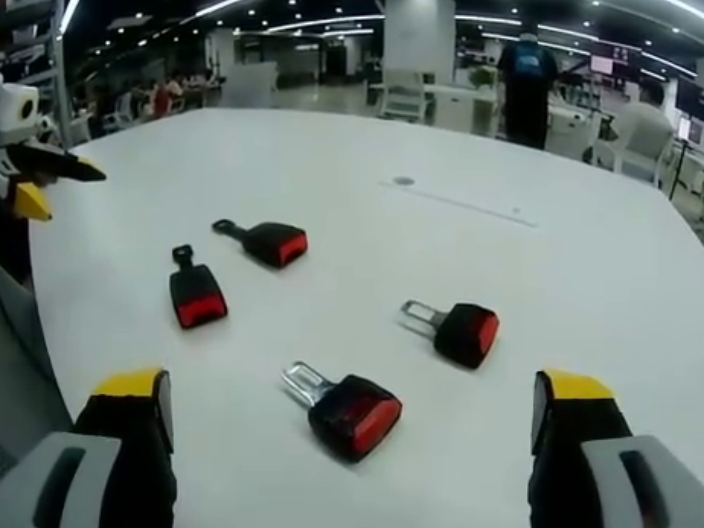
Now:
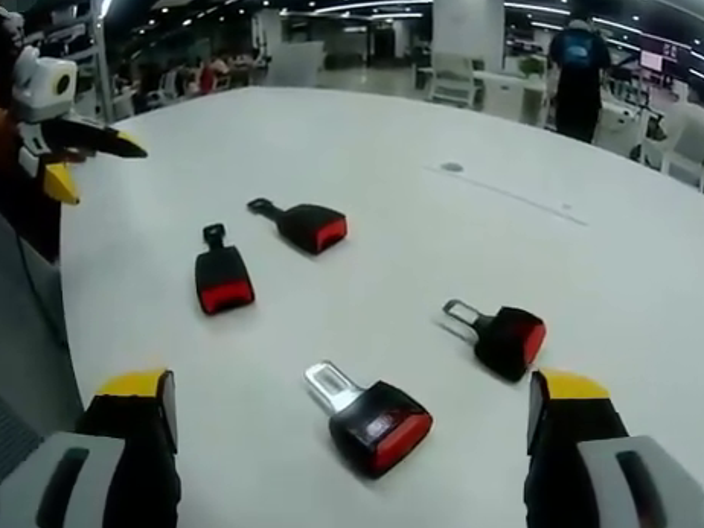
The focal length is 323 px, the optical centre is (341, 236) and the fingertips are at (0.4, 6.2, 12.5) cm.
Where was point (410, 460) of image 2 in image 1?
[385, 442]
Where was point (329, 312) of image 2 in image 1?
[298, 319]
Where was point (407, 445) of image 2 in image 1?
[382, 428]
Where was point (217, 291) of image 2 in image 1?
[192, 306]
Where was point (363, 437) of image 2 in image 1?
[341, 424]
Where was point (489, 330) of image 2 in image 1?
[446, 325]
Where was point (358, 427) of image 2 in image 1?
[335, 416]
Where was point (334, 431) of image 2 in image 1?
[313, 422]
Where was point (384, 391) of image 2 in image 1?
[355, 383]
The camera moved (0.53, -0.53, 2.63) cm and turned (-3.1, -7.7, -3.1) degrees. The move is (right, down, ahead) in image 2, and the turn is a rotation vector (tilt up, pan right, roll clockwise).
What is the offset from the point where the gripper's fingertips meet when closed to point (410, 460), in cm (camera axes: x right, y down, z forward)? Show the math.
In image 1: (385, 442)
Lens distortion: too large to triangulate
Depth by eye ~ 16.1 cm
Right of the camera ~ 4.3 cm
Down from the camera ~ 13.9 cm
Offset = (right, down, depth) - fingertips = (4.3, 13.9, 16.1) - (0.4, 6.2, 12.5) = (3.9, 7.7, 3.6) cm
If I closed now, would that point be between the fingertips? no
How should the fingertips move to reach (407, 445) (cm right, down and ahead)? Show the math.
In image 1: (382, 428)
Lens distortion: too large to triangulate
Depth by eye ~ 15.3 cm
Right of the camera ~ 3.8 cm
Down from the camera ~ 11.9 cm
Offset = (right, down, depth) - fingertips = (3.8, 11.9, 15.3) - (0.4, 6.2, 12.5) = (3.4, 5.7, 2.8) cm
If I closed now, would that point be between the fingertips? no
